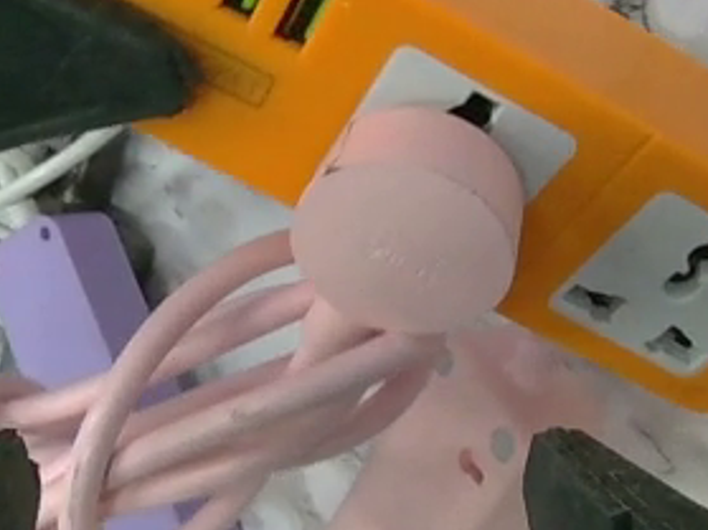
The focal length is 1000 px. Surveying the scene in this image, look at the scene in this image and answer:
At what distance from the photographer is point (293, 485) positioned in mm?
369

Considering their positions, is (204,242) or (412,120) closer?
(412,120)

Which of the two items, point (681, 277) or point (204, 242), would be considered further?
point (204, 242)

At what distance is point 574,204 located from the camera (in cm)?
16.8

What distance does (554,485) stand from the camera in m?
0.135

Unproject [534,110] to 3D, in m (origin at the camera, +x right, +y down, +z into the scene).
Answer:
(0.028, -0.024, 0.158)

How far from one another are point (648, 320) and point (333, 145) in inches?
2.63

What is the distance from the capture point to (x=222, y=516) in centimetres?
19.5

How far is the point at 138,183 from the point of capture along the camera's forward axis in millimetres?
430

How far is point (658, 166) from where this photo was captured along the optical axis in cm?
16.0

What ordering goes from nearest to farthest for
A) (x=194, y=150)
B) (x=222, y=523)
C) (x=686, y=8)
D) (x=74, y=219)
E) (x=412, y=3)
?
(x=412, y=3)
(x=194, y=150)
(x=222, y=523)
(x=686, y=8)
(x=74, y=219)

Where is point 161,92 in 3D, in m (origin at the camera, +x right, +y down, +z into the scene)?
(-0.031, -0.027, 0.159)

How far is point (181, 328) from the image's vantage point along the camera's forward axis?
18.2 cm

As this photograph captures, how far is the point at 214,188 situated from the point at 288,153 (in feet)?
0.758

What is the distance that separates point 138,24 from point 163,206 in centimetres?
26.9

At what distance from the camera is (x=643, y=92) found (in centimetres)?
16.2

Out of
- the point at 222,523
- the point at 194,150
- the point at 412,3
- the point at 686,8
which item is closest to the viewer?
the point at 412,3

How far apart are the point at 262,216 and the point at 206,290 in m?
0.195

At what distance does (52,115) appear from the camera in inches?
6.45

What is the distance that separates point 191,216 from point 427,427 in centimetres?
18.1

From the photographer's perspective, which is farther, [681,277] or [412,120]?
[681,277]

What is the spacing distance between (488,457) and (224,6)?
133mm

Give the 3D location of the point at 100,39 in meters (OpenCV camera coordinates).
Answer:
(-0.039, -0.035, 0.154)
